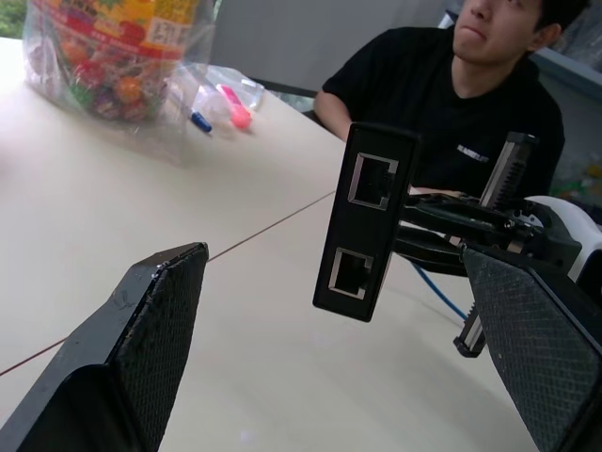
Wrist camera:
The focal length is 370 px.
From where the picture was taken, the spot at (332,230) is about 11.6 centimeters away.
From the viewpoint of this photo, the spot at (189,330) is 8.7 centimeters away.
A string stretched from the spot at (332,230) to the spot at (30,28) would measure 36.6 centimeters.
